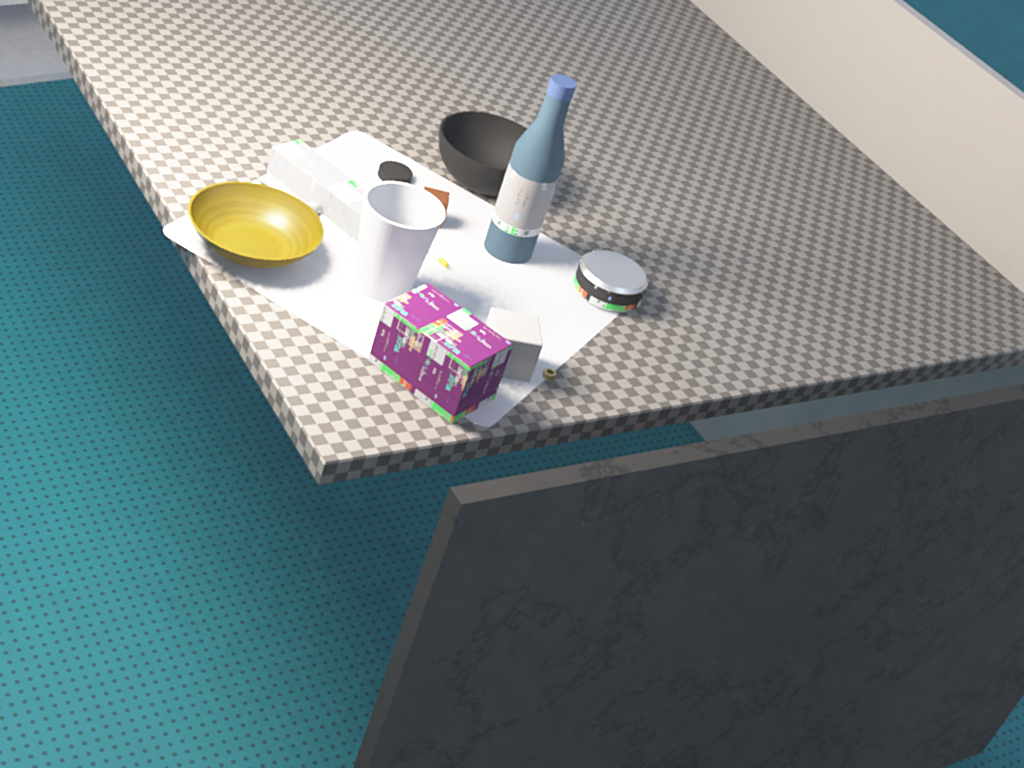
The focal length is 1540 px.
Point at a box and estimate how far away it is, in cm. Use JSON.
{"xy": [319, 184], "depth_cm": 177.8}
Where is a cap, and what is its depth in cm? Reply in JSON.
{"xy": [394, 172], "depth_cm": 189.2}
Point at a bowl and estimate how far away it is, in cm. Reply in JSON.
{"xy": [479, 145], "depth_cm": 198.5}
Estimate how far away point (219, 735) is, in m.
1.959
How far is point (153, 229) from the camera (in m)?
2.778
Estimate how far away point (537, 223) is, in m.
1.799
